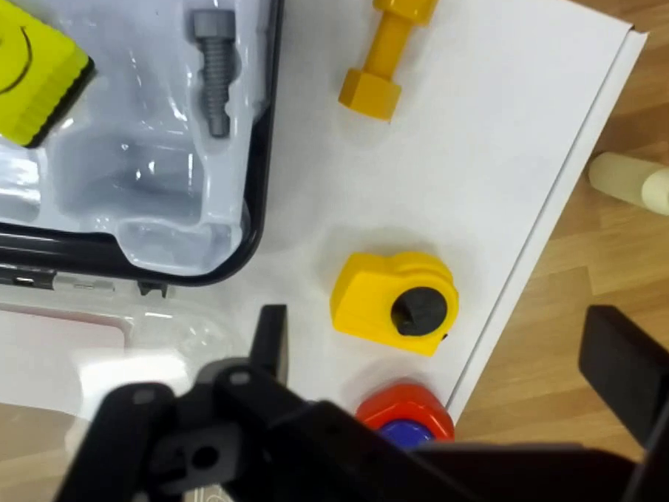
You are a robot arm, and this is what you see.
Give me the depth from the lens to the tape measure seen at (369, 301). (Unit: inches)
11.2 inches

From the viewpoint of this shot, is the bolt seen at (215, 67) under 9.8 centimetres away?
No

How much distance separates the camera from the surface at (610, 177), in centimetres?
36.5 centimetres

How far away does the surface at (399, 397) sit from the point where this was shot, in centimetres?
31.3 centimetres

